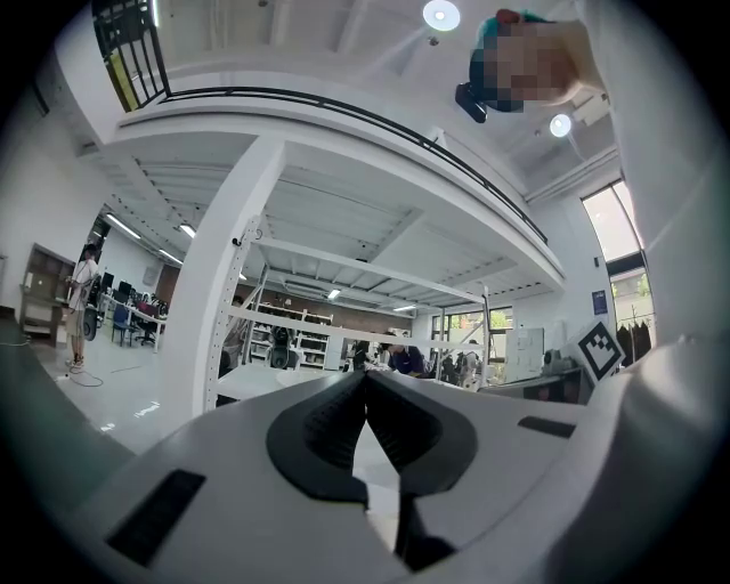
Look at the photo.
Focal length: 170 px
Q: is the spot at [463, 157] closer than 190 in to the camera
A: yes
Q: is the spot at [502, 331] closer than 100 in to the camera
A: no
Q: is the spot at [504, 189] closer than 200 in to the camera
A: yes
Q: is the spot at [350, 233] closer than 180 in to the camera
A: yes
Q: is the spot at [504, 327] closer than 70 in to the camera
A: no
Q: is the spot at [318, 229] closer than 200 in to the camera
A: yes
